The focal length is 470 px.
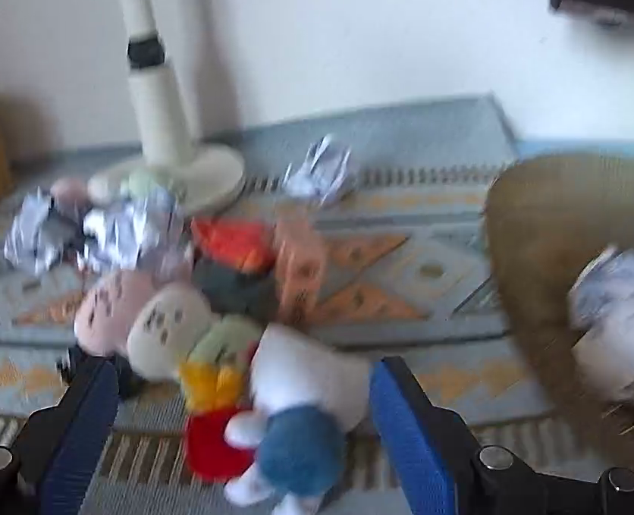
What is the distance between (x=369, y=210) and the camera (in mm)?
377

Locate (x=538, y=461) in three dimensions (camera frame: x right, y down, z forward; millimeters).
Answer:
(109, 96, 191)

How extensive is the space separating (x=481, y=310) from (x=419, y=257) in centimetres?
6.5

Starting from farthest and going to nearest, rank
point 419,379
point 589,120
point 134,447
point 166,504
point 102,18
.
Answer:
point 589,120 → point 102,18 → point 419,379 → point 134,447 → point 166,504

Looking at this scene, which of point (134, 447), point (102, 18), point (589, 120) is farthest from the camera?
point (589, 120)

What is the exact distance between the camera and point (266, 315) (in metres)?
0.284

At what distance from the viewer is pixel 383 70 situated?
45.4 centimetres

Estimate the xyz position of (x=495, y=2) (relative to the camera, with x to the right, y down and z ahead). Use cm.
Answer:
(19.3, -25.5, 40.5)

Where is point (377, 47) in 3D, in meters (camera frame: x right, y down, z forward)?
(0.067, -0.210, 0.439)

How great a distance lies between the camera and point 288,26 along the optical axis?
0.426 metres

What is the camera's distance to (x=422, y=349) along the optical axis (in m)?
0.256

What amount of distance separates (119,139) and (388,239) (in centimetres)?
33.9

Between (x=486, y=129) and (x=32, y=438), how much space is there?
481mm

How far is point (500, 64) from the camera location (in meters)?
0.444

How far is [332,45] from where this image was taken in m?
0.439

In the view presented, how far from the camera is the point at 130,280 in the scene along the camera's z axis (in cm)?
24.2

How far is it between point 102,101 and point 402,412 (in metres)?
0.495

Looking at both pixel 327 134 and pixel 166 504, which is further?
pixel 327 134

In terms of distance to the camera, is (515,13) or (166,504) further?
(515,13)

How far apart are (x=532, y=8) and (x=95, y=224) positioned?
18.41 inches

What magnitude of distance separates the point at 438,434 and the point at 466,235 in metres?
0.277

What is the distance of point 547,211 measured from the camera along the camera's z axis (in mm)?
278

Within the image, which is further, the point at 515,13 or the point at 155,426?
the point at 515,13
